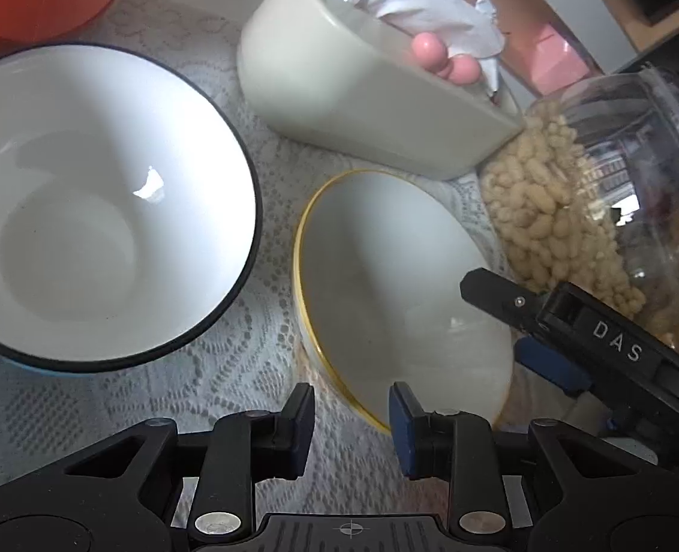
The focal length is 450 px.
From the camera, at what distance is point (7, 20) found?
15.3 centimetres

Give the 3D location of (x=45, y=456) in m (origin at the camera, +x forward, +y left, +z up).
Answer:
(0.135, 0.113, -0.068)

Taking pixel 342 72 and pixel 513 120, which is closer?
pixel 342 72

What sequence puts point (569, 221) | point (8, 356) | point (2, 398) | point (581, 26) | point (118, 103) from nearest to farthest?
point (8, 356) < point (2, 398) < point (118, 103) < point (569, 221) < point (581, 26)

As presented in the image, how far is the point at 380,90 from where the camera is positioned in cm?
25.7

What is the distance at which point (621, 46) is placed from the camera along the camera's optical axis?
1393 millimetres

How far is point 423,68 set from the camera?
0.253 meters

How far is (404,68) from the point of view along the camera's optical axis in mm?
244

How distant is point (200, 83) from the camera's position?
0.863 feet

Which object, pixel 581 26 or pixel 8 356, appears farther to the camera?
pixel 581 26

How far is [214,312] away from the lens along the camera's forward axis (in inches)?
5.28

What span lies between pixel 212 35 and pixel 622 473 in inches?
13.60

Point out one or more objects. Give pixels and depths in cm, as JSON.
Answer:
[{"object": "beige oval box", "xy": [360, 87], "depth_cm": 25.2}]

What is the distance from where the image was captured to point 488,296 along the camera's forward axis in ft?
0.687

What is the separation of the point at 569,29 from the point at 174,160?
6.043ft

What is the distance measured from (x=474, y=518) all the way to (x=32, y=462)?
0.518ft

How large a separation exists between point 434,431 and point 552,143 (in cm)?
31.4

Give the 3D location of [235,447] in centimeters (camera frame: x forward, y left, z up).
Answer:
(8.4, 2.1, -3.4)
